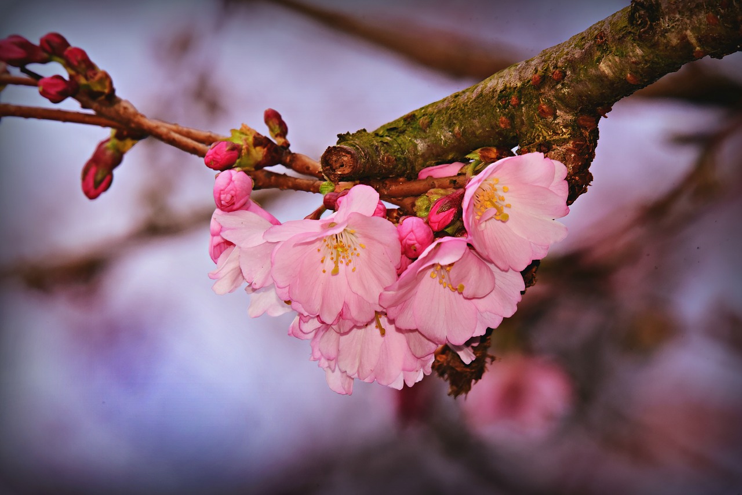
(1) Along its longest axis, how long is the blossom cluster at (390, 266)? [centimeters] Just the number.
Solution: 9
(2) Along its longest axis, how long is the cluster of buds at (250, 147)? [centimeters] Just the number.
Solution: 3
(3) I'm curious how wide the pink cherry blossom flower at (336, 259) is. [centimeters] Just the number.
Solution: 3
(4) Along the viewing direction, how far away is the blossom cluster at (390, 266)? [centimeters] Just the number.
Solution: 16
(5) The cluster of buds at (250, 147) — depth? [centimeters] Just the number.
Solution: 20
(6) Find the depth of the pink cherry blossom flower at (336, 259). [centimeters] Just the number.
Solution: 17
